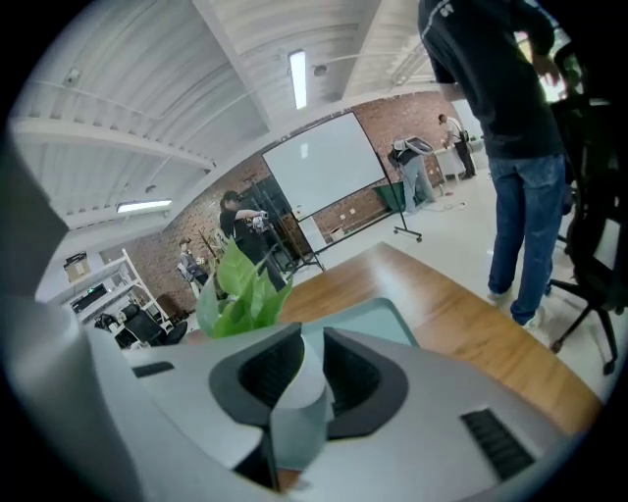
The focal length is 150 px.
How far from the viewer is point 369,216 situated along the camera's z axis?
10.417ft

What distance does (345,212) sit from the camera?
314.4 cm

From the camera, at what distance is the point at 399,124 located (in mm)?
2584

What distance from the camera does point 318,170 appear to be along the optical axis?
1596 mm

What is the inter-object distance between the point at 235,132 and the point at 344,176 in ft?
8.276

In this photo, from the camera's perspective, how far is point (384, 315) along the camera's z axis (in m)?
0.246

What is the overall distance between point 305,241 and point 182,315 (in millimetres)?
4571

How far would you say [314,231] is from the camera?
2.831 m

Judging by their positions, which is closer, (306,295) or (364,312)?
(364,312)

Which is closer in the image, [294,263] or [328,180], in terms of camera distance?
[328,180]

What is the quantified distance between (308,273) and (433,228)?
6.456ft

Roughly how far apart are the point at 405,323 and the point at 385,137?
12.867 ft

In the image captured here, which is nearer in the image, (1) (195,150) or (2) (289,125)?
(1) (195,150)

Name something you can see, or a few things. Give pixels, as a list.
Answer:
- white pot (297, 392)
- leaves (241, 289)

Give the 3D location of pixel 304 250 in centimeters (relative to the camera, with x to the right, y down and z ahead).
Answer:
(-19.7, 2.7, 317.0)

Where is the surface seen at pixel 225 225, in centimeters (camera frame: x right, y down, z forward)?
(-94.4, -24.9, 143.6)

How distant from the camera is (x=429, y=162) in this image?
109.58 inches

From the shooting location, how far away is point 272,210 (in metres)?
2.346
